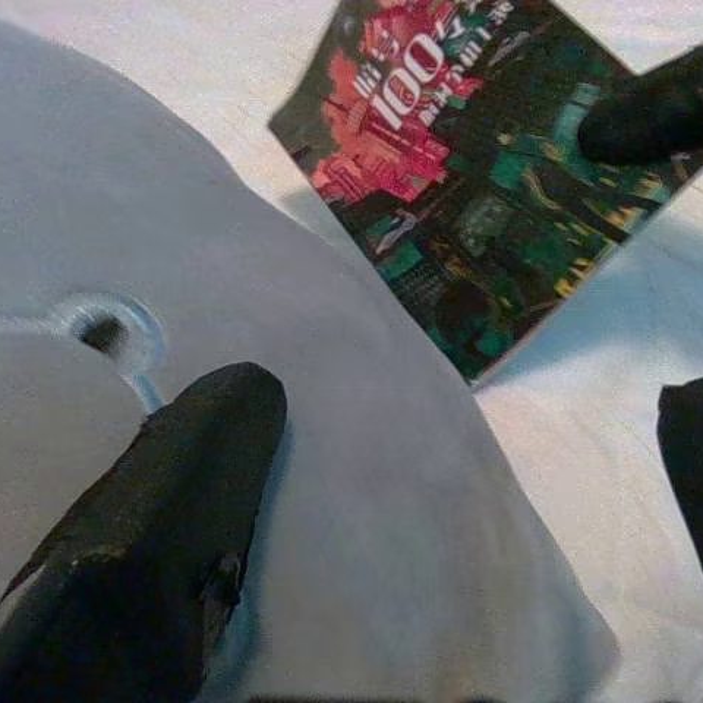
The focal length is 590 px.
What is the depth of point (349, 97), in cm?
30.7
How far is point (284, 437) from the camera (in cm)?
11.2
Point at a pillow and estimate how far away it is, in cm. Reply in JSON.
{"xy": [369, 469], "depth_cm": 12.9}
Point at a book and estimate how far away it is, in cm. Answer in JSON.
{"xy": [486, 160], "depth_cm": 26.5}
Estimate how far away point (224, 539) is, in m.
0.08
